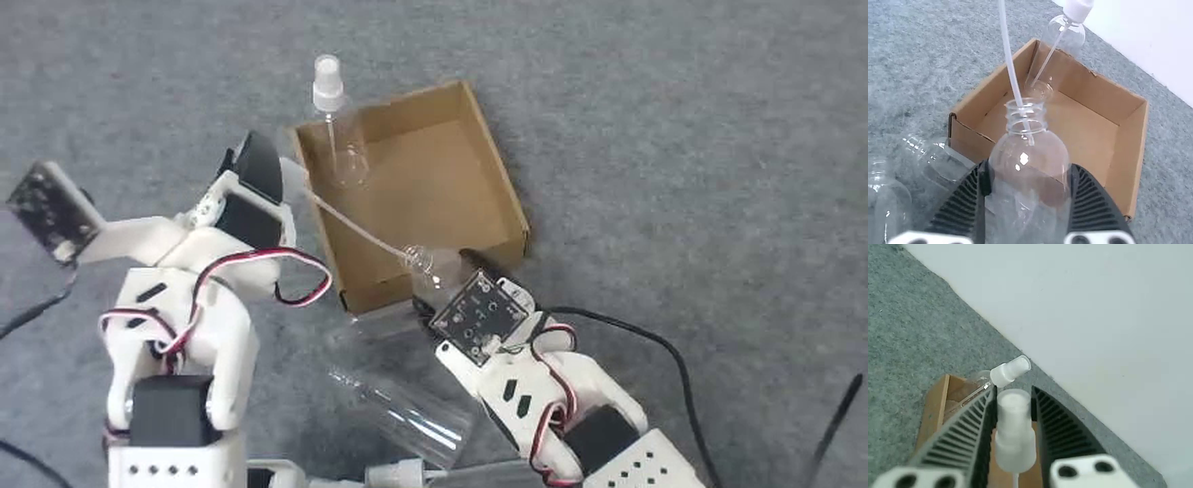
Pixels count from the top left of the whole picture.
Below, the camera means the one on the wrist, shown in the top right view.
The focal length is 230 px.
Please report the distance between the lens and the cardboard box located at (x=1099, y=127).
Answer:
I'd estimate 32.1 centimetres.
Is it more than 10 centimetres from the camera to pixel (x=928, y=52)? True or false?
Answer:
True.
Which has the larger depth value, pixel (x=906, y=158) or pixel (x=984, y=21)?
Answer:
The more distant is pixel (x=984, y=21).
